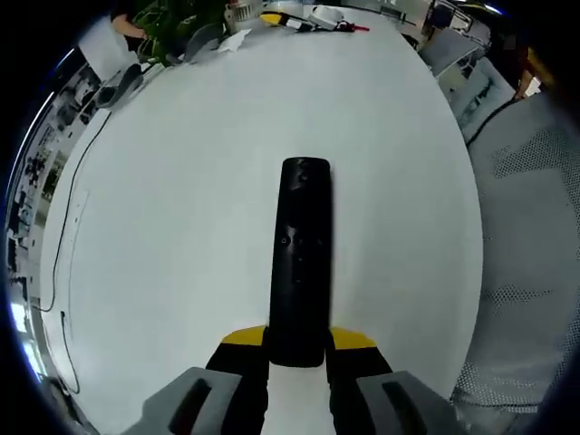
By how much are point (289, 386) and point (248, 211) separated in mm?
143

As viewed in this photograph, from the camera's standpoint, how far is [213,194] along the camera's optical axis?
15.4 centimetres

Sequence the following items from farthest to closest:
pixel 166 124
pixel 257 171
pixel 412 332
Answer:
1. pixel 166 124
2. pixel 257 171
3. pixel 412 332

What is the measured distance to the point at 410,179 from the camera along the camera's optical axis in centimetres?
15.1

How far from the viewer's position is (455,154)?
0.160 meters

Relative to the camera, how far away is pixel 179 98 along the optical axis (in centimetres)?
20.4

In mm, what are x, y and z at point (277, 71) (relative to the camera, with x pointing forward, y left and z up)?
(204, 32, 233)

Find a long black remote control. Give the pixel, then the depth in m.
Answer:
[299,258], 0.117 m

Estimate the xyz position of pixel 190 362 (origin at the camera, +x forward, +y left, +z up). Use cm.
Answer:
(11.7, 9.4, -11.2)

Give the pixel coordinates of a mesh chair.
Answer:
[530, 263]

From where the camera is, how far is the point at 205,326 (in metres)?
0.126

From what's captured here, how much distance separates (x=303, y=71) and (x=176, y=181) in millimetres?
224

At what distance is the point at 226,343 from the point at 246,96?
0.251 m

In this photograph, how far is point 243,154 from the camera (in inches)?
6.42

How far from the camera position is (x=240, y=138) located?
16.9 cm

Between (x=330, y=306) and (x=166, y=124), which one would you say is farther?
(x=166, y=124)

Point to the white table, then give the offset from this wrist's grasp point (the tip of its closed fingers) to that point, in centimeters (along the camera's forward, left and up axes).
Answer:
(181, 208), offset (2.8, 10.6, 7.2)

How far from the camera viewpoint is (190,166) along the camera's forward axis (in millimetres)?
164

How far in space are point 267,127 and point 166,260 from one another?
160 mm

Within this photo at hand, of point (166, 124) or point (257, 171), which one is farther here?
point (166, 124)
